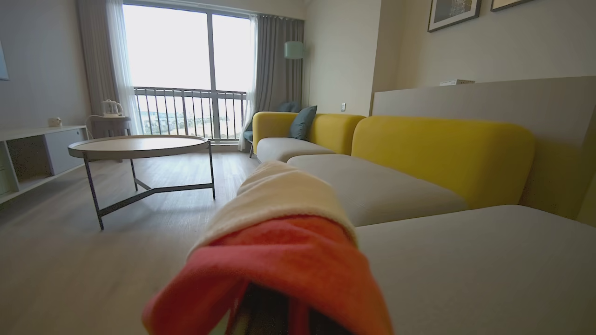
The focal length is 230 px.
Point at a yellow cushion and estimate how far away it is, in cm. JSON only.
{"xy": [470, 156], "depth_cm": 95.2}
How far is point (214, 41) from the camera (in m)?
3.236
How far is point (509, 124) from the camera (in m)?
0.901
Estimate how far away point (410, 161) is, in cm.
125.3
